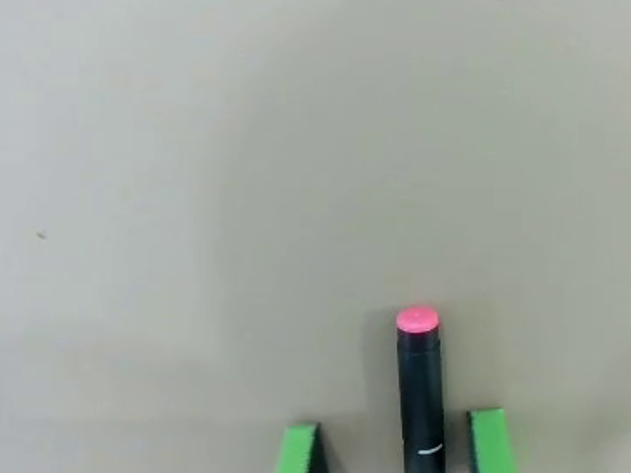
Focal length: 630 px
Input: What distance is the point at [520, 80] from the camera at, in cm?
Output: Looks like 11.7 centimetres.
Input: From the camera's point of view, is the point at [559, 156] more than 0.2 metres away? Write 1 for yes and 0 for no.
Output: 0
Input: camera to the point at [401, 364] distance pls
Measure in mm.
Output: 137 millimetres.
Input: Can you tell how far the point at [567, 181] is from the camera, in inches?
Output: 4.8 inches.
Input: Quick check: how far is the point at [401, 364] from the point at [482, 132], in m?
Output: Just about 0.054 metres.
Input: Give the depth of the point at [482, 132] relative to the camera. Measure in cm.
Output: 12.2 centimetres from the camera.
